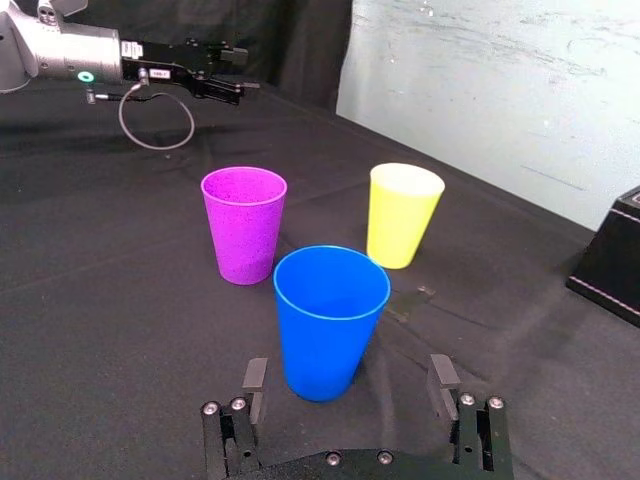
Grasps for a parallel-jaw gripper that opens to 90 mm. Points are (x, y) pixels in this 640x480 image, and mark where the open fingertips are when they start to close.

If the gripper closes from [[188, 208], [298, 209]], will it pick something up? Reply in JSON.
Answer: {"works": true}

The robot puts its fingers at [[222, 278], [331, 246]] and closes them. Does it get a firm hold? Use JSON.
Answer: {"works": false, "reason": "misses"}

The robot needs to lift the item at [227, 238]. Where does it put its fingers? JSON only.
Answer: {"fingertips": [[189, 217], [297, 218]]}

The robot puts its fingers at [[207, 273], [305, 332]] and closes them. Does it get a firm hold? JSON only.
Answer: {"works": false, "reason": "slips"}

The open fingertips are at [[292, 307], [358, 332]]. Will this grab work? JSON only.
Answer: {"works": false, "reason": "too_narrow"}

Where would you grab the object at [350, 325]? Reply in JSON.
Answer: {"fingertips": [[255, 304], [399, 328]]}

